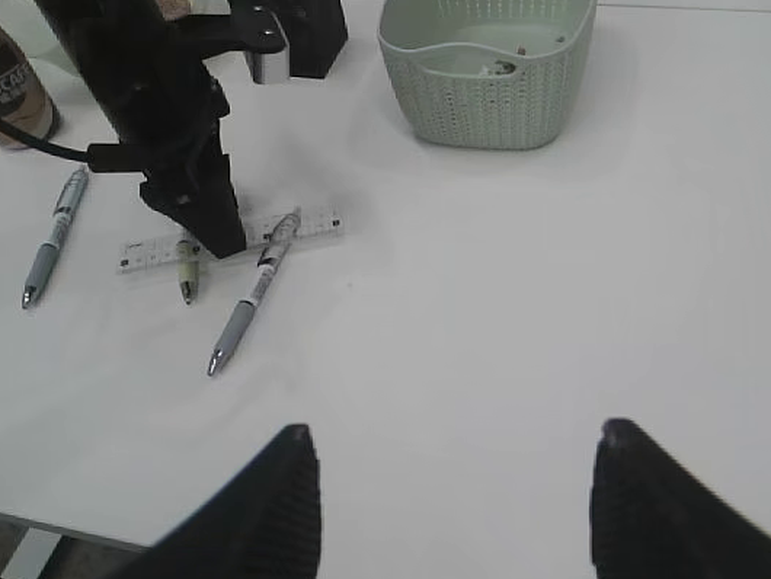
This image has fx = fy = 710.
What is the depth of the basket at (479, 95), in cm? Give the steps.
True size ≈ 14.7 cm
Edge pixels: (384, 60), (585, 60)
Apparent size = 585 − 384 = 201 px
Depth = focal length × true size / apparent size = 710 × 14.7 / 201 = 51.9 cm
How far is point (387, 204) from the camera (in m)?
0.54
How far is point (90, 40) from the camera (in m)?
0.35
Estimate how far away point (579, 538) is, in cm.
36.9
